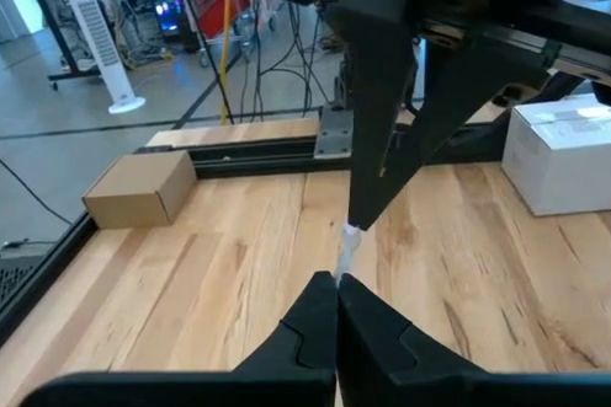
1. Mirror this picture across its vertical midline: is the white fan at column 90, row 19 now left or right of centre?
Right
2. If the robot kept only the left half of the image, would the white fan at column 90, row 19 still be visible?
Yes
